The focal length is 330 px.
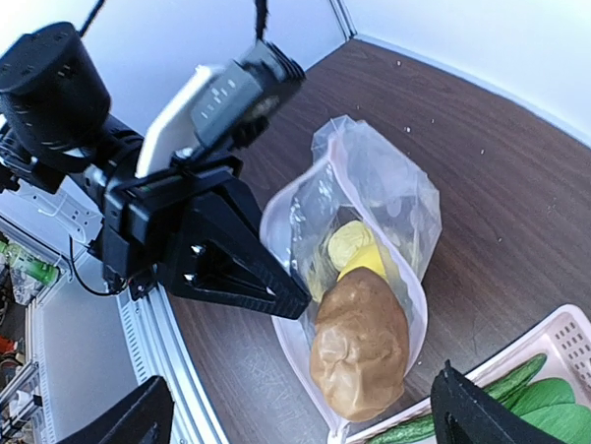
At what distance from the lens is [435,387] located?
9.0 centimetres

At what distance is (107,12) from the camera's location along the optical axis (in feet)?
1.666

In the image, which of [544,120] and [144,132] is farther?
[144,132]

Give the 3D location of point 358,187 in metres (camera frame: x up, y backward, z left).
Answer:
(0.017, -0.161, -0.031)

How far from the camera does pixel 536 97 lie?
449 millimetres

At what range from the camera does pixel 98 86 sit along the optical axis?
15.7 centimetres

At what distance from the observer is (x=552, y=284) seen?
327 mm

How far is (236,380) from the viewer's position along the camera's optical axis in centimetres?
44.2

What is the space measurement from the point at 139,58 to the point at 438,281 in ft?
2.309

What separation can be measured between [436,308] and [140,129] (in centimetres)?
70.2

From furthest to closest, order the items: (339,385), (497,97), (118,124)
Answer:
(497,97) → (118,124) → (339,385)

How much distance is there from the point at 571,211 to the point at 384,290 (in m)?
0.388

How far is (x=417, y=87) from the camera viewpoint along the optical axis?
23.24 inches

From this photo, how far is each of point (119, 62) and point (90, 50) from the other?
0.071 metres

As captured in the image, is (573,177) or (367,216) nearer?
(367,216)

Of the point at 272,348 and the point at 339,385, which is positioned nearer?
the point at 339,385

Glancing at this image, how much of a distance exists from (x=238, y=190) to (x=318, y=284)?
2.66 inches

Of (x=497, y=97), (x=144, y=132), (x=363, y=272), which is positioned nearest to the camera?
(x=363, y=272)

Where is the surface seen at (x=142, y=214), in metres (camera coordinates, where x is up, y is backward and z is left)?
(0.003, -0.140, 0.069)

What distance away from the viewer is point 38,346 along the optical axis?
692 mm

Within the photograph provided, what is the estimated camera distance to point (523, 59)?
0.418 m

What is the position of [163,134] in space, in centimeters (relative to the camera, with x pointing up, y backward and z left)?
(4.3, -15.2, 6.5)

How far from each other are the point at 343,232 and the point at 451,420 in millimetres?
110
